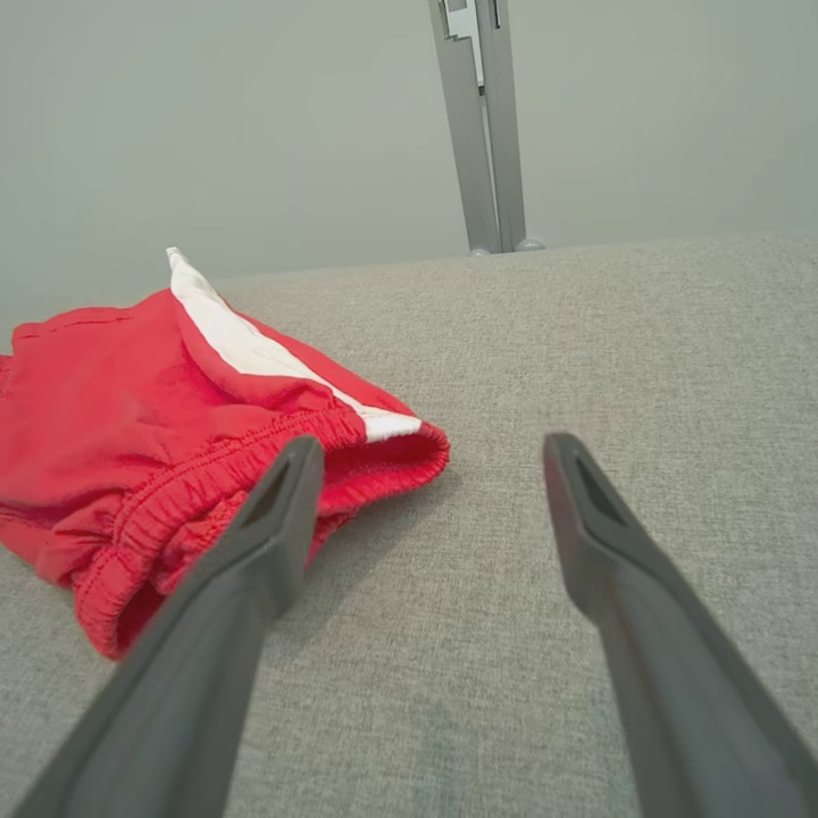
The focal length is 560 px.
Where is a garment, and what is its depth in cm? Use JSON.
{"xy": [126, 424], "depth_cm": 18.5}
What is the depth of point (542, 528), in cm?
18.5
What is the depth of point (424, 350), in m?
0.282
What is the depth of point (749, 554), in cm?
16.4
